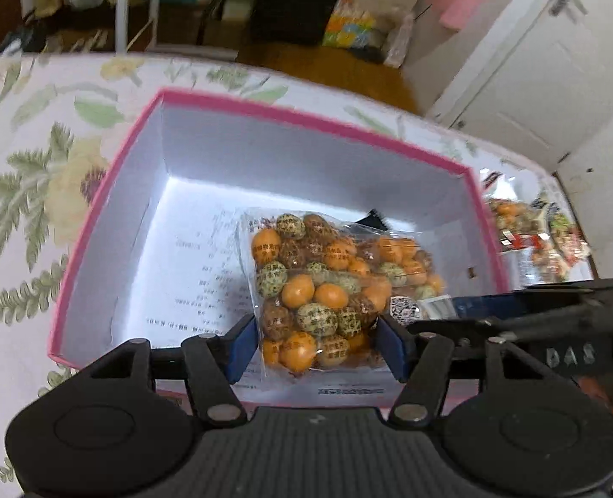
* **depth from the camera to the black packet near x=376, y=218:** 331 mm
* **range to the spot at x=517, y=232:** 357 mm
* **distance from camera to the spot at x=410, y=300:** 167 mm
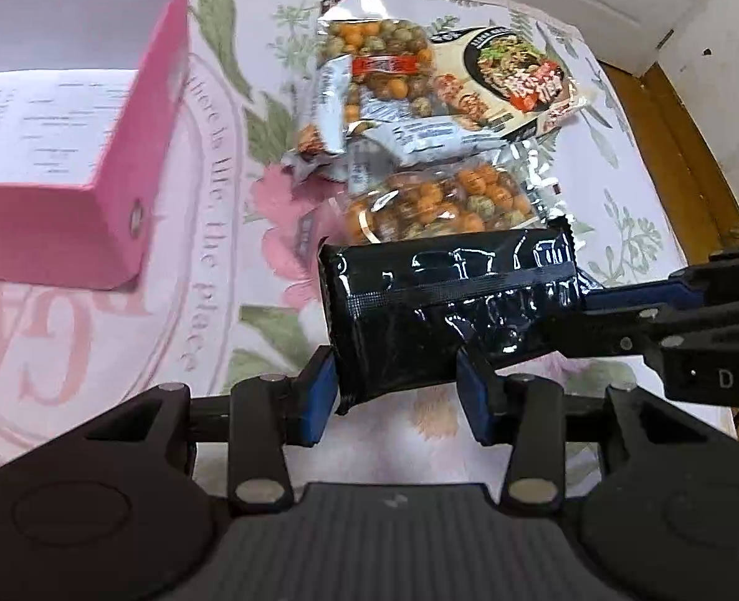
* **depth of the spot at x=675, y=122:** 1388 mm
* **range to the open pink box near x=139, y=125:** 217 mm
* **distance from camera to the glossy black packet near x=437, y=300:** 162 mm
